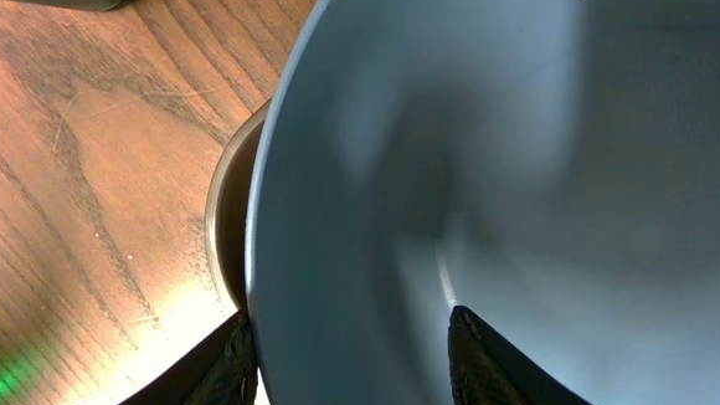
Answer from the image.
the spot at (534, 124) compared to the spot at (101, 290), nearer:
spot at (534, 124)
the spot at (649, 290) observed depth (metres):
0.12
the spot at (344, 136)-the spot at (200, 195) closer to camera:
spot at (344, 136)
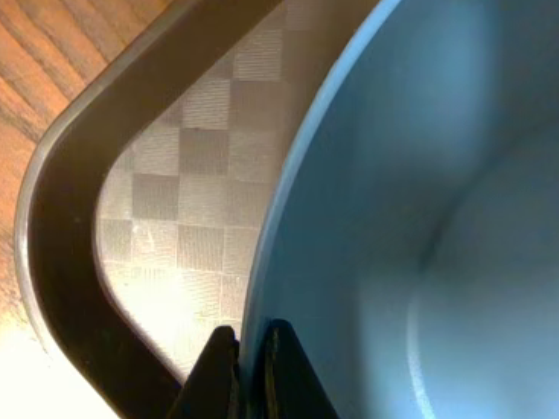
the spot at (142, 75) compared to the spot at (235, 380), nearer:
spot at (235, 380)
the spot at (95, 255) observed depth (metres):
0.13
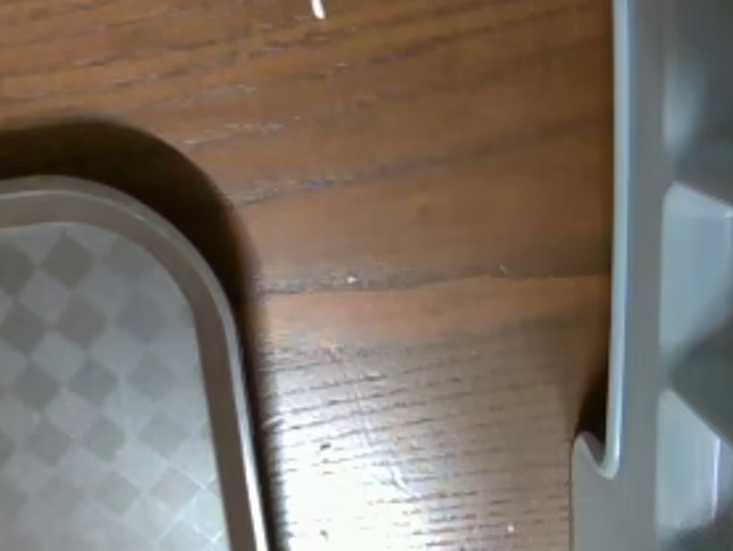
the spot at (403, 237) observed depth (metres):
0.23
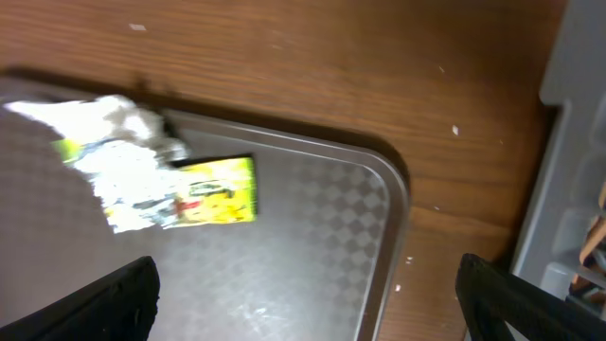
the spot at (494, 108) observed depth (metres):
0.26
